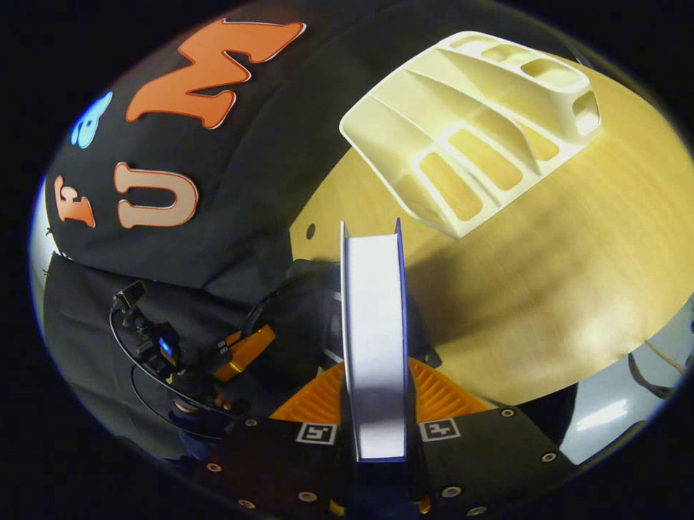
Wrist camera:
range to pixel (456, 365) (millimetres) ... 294
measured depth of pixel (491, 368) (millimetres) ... 248
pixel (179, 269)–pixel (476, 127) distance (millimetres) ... 1106
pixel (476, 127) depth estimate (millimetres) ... 300
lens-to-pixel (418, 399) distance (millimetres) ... 82
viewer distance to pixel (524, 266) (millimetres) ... 238
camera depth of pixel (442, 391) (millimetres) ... 86
